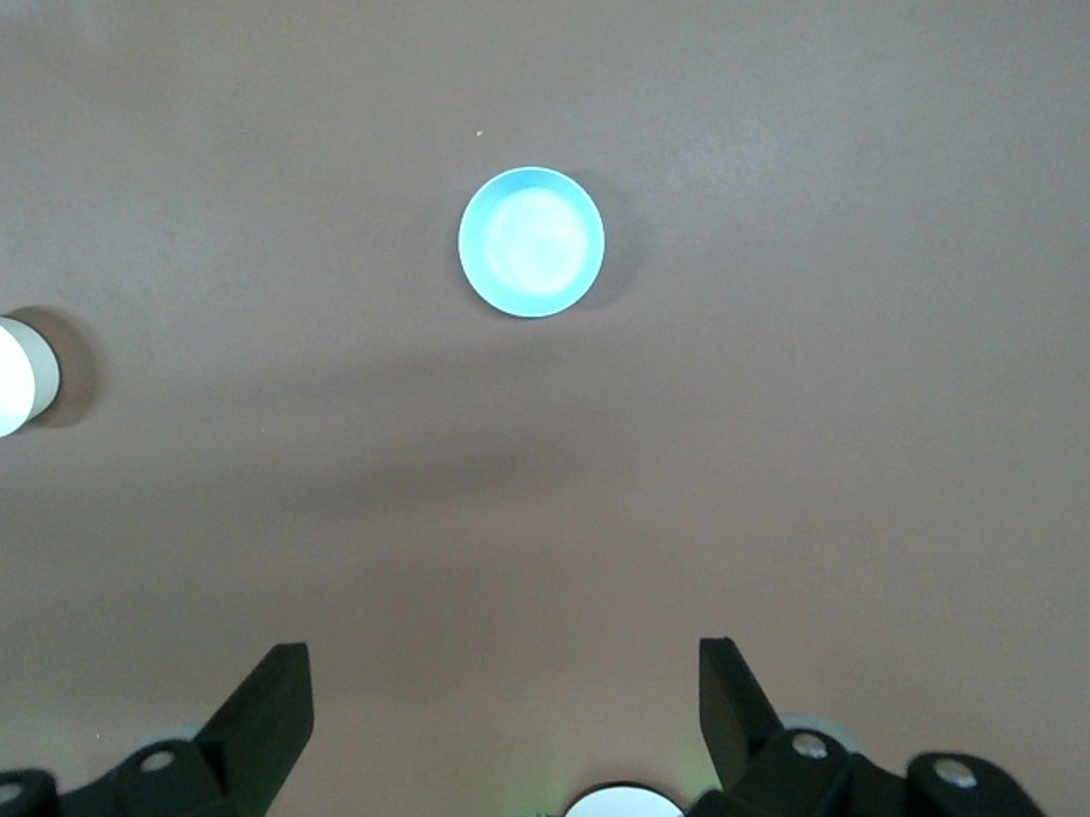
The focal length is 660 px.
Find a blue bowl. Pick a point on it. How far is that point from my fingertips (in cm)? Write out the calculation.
Where the fingertips would meet: pixel (505, 651), depth ≈ 16.4 cm
Blue bowl: pixel (530, 244), depth ≈ 57.2 cm
Forward = object depth - fingertip depth = 57.2 - 16.4 = 40.8 cm
Right of the fingertips ≈ -0.5 cm
Down from the fingertips ≈ -20.5 cm
Total distance = sqrt(forward^2 + right^2 + down^2) = sqrt(40.8^2 + (-0.5)^2 + (-20.5)^2) = 45.7 cm
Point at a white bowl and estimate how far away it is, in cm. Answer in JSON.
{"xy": [16, 373], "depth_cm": 58.2}
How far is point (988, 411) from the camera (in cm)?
57.9
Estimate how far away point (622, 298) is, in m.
0.584
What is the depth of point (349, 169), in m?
0.576
